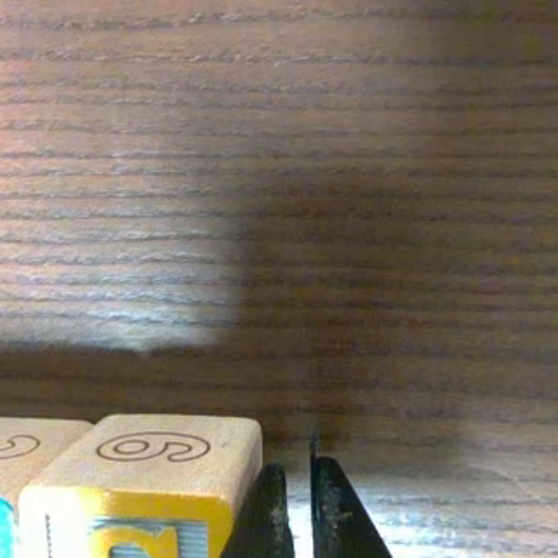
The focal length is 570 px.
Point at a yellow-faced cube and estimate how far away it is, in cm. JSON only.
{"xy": [127, 508], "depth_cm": 7.5}
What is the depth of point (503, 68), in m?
0.09
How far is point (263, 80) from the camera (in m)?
0.10
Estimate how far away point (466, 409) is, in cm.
10.0
